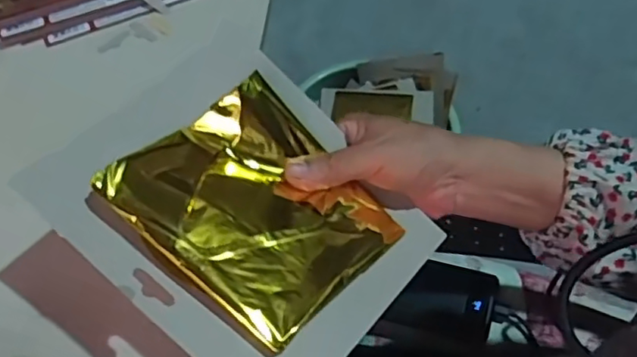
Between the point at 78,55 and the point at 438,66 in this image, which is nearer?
the point at 78,55

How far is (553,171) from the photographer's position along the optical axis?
0.386m

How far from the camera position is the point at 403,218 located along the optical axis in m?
0.368

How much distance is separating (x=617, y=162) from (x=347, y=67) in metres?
0.770

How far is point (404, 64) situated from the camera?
1085mm

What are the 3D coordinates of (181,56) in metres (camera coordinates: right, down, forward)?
(-0.101, -0.090, 0.444)

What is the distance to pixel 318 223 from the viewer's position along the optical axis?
34.0cm

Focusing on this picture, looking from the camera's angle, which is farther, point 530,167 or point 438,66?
point 438,66

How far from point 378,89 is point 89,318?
30.69 inches

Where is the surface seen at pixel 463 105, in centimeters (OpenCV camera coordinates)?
(36.1, -18.1, 147.0)

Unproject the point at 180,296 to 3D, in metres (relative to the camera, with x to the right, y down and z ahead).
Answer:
(-0.071, 0.061, 0.306)

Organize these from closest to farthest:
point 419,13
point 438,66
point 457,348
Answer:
point 457,348 < point 438,66 < point 419,13

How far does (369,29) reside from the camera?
67.82 inches

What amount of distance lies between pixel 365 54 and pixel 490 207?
1.437m

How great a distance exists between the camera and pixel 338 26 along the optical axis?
1700 millimetres

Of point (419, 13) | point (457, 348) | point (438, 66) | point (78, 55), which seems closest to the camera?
point (78, 55)

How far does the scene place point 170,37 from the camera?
0.465 meters

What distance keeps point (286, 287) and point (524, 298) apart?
15.81 inches

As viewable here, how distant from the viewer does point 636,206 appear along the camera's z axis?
0.374 meters

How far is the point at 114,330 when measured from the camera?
352 mm

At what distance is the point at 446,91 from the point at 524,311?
53.0 cm

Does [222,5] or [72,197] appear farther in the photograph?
[222,5]

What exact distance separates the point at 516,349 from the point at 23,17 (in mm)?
548
